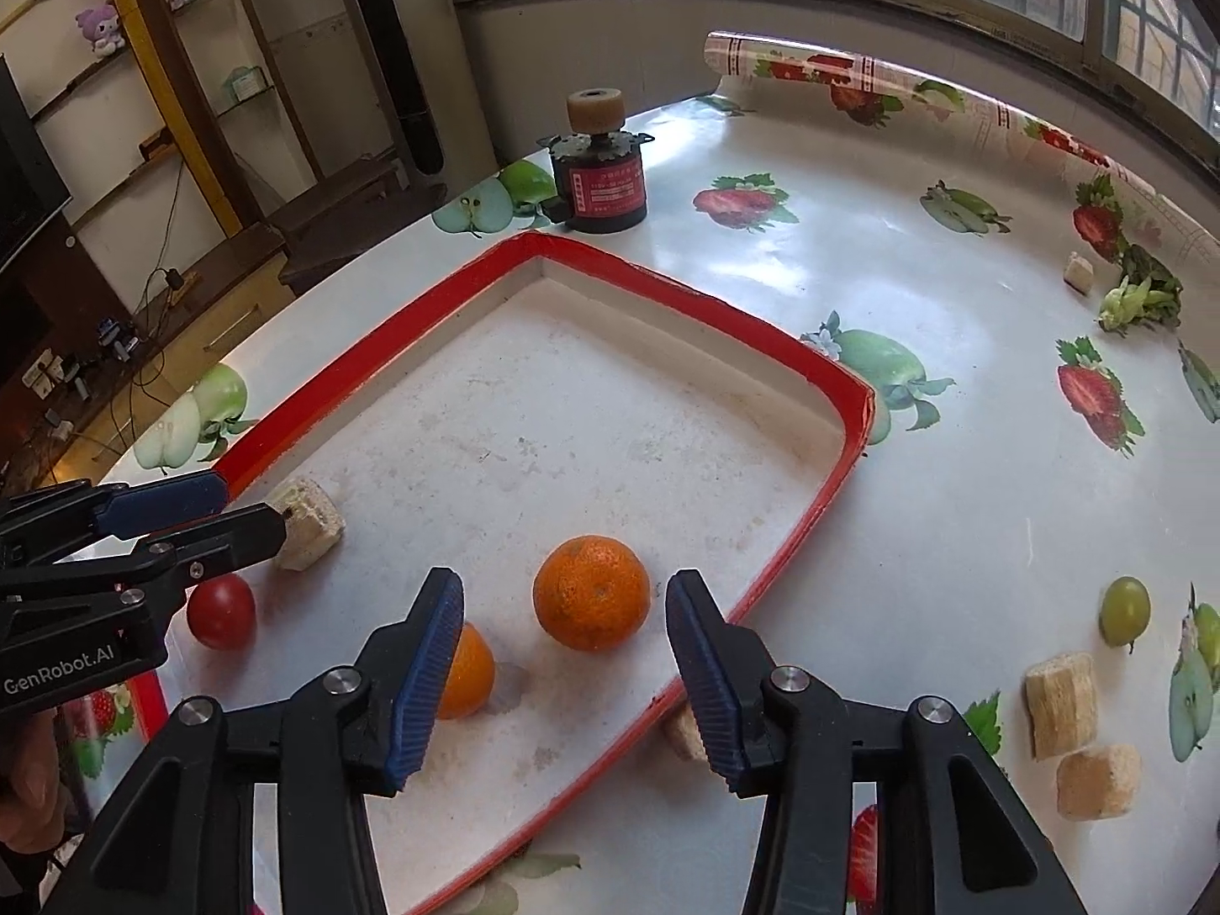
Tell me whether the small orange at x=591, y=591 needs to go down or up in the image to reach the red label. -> up
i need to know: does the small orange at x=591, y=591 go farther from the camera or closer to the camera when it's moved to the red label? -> farther
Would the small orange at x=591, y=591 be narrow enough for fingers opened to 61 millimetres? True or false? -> True
